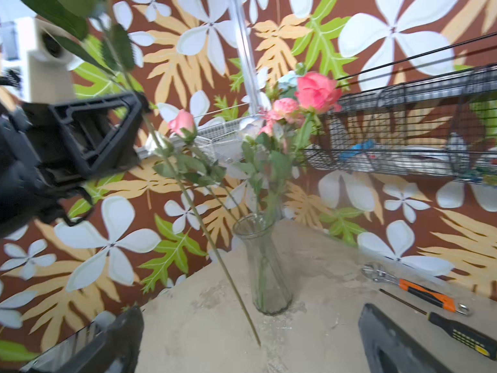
From the wrist camera's view, toward which side should the vase @ (271, 294) be moved to get in line with the gripper?
A) right
B) left

B

So in this frame, is the gripper off to the right or the left of the pink flower @ (319, 96)?
A) right
B) left

B

Does moving the vase @ (271, 294) to where the pink flower @ (319, 96) is mean moving it farther from the camera or closer to the camera?
A) closer
B) farther

A

